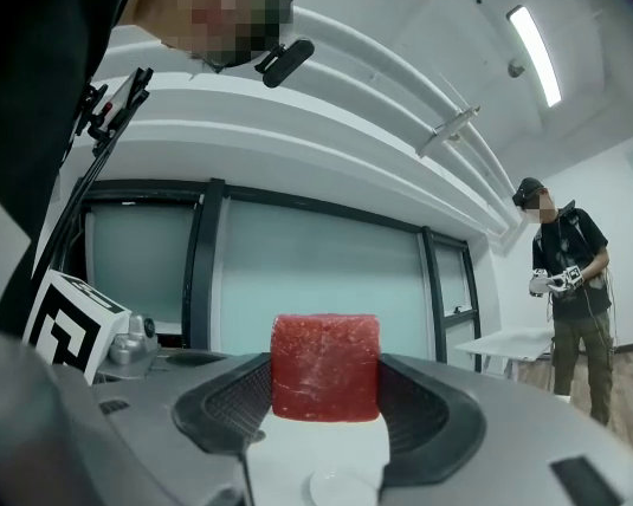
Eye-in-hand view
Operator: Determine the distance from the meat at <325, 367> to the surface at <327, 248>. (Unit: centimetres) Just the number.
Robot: 103
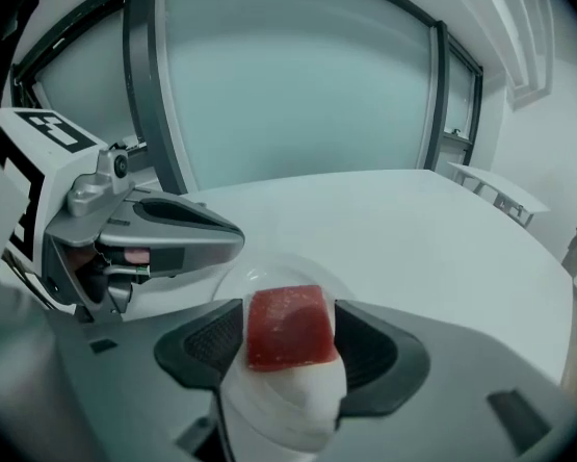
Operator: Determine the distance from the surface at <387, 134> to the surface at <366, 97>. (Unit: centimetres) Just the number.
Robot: 28
